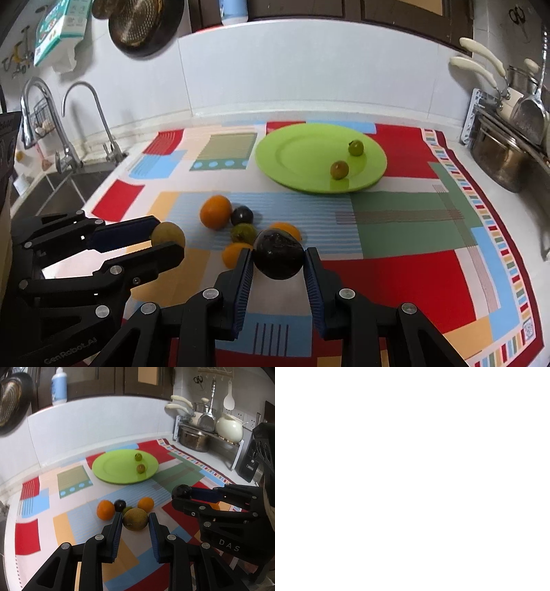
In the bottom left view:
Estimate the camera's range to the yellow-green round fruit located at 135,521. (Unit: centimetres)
Depth: 10.5 centimetres.
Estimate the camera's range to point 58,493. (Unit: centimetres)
Depth: 27.5 centimetres.
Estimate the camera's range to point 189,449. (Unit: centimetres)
Depth: 58.2 centimetres.
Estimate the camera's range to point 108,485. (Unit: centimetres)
Depth: 31.2 centimetres.
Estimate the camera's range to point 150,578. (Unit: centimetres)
Depth: 13.1 centimetres.
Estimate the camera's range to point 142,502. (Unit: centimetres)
Depth: 23.2 centimetres.
